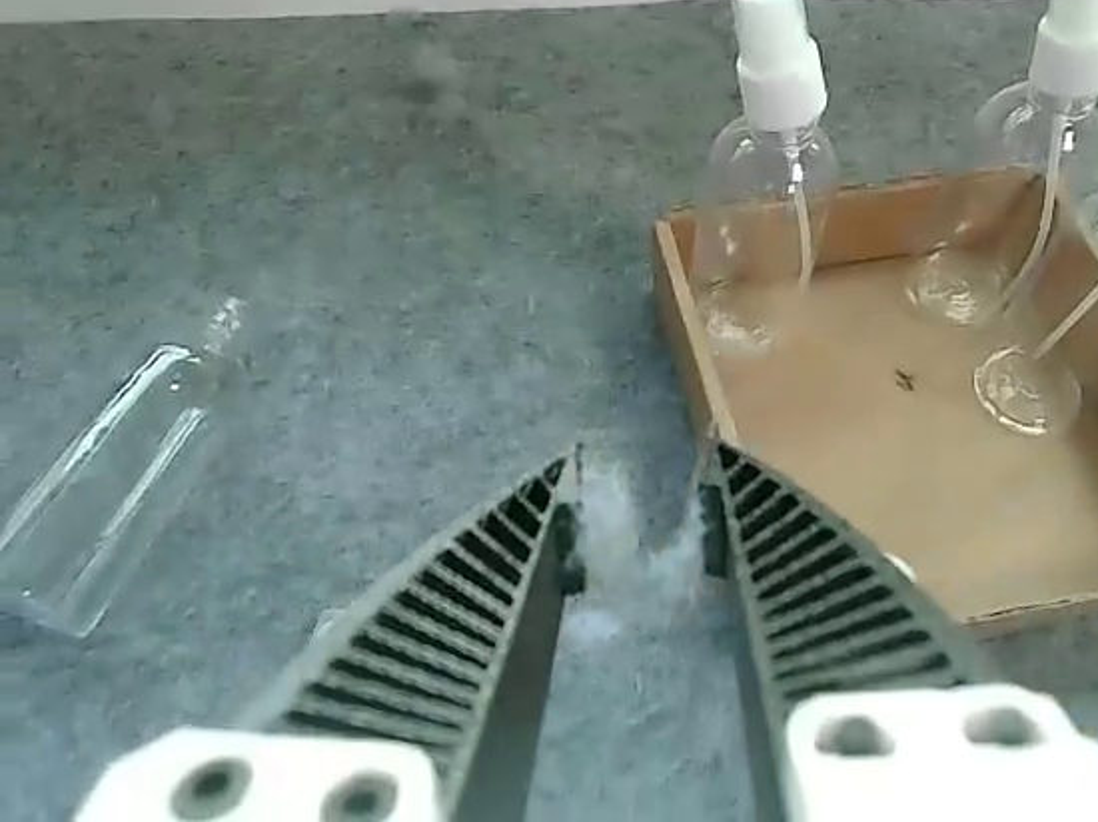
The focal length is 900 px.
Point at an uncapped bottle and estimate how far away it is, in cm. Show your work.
Pixel: (112, 485)
Edges: (21, 614), (242, 304)
Size in the image = √((242 - 21)² + (614 - 304)²) = 381 px
Physical size ≈ 11.6 cm
Distance = focal length · physical size / size in the image = 900 · 11.6 / 381 = 27.4 cm
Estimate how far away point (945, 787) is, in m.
0.070
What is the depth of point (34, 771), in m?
0.240
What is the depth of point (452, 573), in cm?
10.6
